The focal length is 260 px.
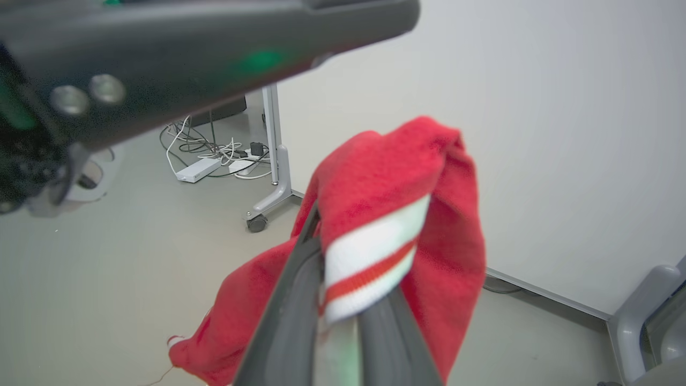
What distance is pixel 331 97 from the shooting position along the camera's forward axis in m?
0.70

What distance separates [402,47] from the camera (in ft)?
1.80

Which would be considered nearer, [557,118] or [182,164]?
[557,118]

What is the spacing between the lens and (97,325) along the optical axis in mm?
593

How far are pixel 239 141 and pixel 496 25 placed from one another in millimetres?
1508

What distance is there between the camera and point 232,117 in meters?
2.09

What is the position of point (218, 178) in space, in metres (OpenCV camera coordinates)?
(-0.553, -0.061, 1.185)

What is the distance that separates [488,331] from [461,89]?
548 mm

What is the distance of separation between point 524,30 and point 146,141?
185.3cm

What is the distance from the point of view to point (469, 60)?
0.49 meters

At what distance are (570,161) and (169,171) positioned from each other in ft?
4.79

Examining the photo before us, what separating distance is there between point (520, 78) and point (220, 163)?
48.60 inches

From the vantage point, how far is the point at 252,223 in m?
0.85

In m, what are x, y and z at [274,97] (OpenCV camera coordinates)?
(-0.207, -0.295, 0.817)

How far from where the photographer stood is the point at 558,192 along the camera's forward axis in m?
0.50

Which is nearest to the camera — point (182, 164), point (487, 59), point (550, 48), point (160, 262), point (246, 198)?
point (550, 48)

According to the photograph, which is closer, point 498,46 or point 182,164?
point 498,46

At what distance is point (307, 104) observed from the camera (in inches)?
29.75

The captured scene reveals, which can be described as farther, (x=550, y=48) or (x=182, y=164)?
(x=182, y=164)

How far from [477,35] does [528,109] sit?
0.17m

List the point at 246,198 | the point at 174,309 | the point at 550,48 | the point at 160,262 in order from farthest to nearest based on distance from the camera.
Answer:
1. the point at 246,198
2. the point at 160,262
3. the point at 174,309
4. the point at 550,48

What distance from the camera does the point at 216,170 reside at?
123.8 centimetres

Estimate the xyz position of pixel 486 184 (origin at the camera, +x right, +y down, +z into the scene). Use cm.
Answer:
(32.4, -1.5, 57.3)
